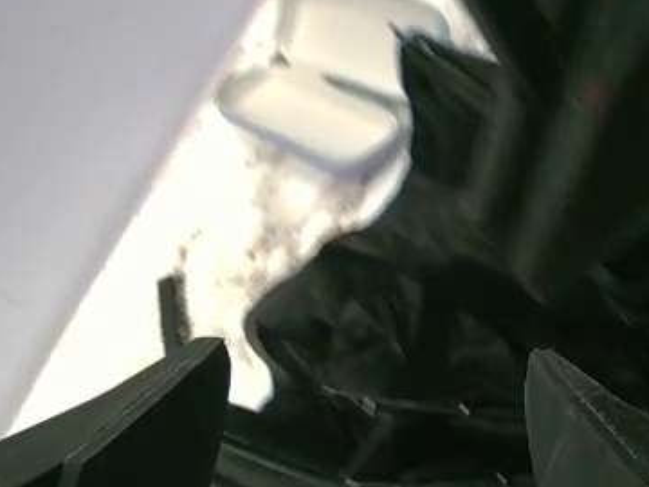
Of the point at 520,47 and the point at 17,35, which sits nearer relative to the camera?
the point at 520,47

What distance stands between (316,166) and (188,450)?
471mm

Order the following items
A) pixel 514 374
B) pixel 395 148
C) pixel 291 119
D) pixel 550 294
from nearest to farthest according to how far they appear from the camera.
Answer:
1. pixel 550 294
2. pixel 514 374
3. pixel 395 148
4. pixel 291 119

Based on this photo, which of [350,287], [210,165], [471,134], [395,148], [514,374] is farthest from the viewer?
[210,165]

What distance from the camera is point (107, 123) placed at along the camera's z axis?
63.4 cm

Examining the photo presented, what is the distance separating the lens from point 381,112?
556 millimetres

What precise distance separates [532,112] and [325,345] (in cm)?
22.7

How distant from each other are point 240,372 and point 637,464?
470 mm

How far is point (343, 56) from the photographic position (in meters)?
0.603

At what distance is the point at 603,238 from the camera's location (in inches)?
5.00

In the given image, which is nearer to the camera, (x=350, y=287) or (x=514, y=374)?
(x=514, y=374)

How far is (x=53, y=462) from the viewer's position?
0.086m

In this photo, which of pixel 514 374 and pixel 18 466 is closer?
pixel 18 466

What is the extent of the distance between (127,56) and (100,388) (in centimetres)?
28.1

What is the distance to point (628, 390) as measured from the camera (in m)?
0.256

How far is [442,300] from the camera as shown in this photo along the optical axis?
0.975ft

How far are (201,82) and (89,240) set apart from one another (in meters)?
0.181

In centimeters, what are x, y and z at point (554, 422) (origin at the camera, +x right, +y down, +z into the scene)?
(4.0, 3.1, 11.8)

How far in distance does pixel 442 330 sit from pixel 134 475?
0.687 ft

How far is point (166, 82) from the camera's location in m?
0.665

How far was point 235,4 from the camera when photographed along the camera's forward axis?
0.699 meters

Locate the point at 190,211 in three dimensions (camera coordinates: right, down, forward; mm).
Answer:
(-116, -27, 637)

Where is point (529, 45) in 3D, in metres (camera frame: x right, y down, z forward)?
(0.032, -0.031, 0.109)
